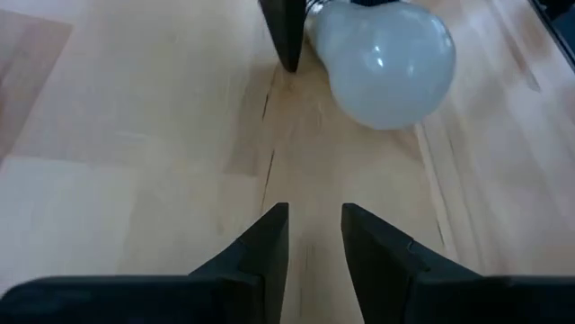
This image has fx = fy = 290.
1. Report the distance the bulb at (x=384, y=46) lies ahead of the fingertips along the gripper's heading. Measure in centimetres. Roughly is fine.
4
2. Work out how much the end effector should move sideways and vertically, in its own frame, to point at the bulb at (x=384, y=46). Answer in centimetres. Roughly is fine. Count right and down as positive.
(3, -6)
